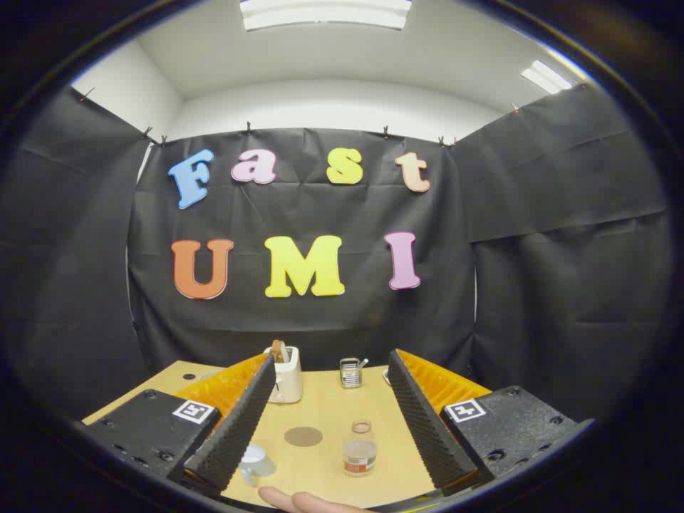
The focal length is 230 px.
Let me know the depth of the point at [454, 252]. 1122mm.
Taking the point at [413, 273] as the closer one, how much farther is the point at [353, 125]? 165mm.
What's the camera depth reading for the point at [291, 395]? 569mm.
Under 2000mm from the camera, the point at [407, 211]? Yes.
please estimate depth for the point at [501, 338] 897mm.
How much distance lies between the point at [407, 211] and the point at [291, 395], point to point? 1038mm.
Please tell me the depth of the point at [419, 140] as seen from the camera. 1233mm.
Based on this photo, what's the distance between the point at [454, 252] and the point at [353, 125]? 1032mm.
